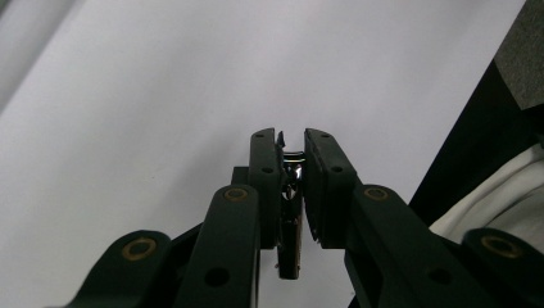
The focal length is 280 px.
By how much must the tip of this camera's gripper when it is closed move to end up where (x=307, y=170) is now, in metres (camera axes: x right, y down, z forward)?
(0.003, 0.004, -0.013)

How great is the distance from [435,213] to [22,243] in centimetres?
27.6

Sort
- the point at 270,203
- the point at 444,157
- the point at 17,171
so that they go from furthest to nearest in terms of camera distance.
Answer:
1. the point at 444,157
2. the point at 17,171
3. the point at 270,203

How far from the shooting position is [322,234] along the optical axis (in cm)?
8.5

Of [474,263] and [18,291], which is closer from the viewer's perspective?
[474,263]

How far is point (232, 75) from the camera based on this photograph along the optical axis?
0.135 meters

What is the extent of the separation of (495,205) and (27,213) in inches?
12.60

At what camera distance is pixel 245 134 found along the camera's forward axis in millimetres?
137

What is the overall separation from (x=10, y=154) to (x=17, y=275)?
5.4cm

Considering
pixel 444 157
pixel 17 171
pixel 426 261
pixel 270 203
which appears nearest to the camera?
pixel 426 261

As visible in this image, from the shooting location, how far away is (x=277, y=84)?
0.454 ft

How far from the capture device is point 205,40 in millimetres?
133

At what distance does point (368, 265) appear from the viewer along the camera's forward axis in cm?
7.1

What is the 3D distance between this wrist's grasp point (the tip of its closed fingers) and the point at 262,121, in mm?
35

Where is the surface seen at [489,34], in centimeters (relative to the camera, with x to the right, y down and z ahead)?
(12.1, -6.7, 15.4)

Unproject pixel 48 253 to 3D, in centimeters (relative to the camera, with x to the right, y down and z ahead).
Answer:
(-10.2, 4.5, 12.6)

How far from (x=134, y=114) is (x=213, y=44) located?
0.050 metres

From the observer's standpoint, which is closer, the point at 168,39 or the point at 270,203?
the point at 270,203

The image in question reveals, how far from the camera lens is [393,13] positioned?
0.146 meters

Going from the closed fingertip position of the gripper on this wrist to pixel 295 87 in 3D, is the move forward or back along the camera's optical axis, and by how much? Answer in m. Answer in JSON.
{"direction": "forward", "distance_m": 0.028}

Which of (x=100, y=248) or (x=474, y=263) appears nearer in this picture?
(x=474, y=263)

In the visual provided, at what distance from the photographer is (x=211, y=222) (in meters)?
0.063

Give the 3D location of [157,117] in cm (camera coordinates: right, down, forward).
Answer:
(-5.4, -1.7, 13.1)

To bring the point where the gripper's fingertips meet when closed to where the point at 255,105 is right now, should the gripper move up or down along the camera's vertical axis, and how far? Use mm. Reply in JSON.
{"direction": "up", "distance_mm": 26}

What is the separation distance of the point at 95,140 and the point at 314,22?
12.0cm

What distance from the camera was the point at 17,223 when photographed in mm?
124

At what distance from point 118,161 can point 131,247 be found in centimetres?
8.2
